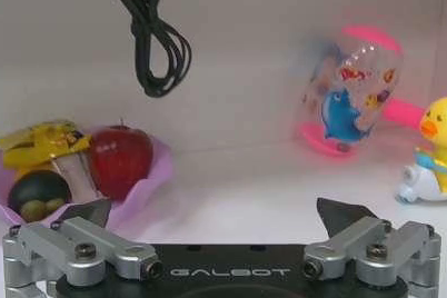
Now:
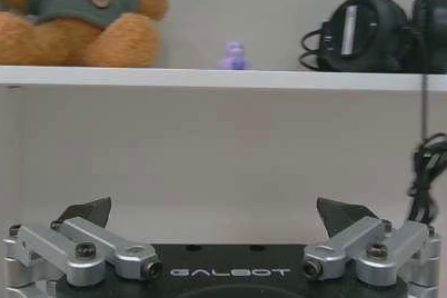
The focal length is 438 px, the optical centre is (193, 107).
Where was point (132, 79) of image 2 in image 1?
out of view
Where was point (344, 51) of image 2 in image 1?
out of view
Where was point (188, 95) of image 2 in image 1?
out of view
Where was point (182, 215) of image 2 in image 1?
out of view
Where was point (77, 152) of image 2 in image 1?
out of view
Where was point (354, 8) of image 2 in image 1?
out of view
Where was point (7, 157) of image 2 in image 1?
out of view
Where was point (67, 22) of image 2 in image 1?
out of view
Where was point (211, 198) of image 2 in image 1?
out of view
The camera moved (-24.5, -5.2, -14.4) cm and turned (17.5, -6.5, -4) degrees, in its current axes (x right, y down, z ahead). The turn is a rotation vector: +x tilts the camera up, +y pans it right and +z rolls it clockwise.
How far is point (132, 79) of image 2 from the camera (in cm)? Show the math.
In image 1: out of view, so can't triangulate
Depth ≈ 45.1 cm
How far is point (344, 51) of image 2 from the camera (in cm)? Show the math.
In image 1: out of view, so can't triangulate
Depth ≈ 51.9 cm
